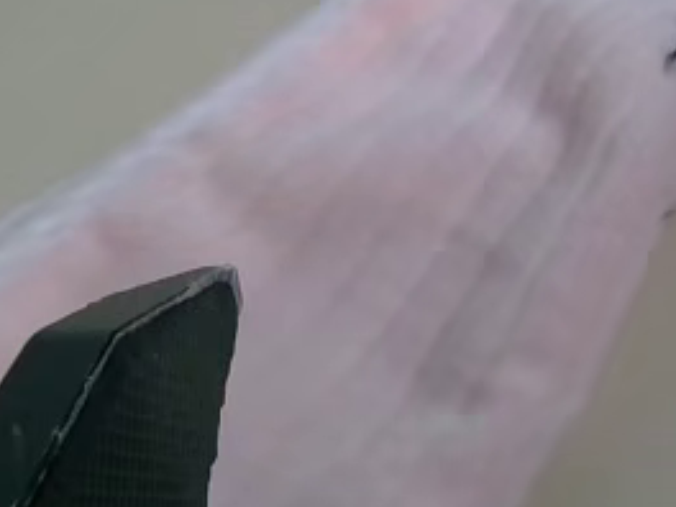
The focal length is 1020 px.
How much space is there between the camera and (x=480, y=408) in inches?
6.76

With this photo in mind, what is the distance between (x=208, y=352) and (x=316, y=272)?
0.096m

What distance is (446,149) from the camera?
0.208 meters

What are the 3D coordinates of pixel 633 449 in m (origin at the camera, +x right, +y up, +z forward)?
(0.048, -0.032, 0.163)

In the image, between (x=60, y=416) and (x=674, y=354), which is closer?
(x=60, y=416)

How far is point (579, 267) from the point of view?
0.190m

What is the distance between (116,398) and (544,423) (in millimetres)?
106

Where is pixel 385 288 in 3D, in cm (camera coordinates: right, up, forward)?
(0.9, -0.6, 18.9)

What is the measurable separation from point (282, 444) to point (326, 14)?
11.9 cm

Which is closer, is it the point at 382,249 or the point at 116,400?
the point at 116,400

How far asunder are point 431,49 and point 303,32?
32 millimetres

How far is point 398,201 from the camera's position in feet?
0.654

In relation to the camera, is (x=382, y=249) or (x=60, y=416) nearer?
(x=60, y=416)

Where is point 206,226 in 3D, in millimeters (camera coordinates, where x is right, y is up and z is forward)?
(-25, 5, 200)

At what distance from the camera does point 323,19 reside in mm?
246

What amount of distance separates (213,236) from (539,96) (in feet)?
0.247

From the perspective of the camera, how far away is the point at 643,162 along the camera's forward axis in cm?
20.4

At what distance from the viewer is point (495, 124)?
212mm

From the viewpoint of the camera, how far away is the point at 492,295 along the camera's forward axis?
0.613ft

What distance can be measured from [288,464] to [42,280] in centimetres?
6.3

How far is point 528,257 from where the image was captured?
7.54 inches
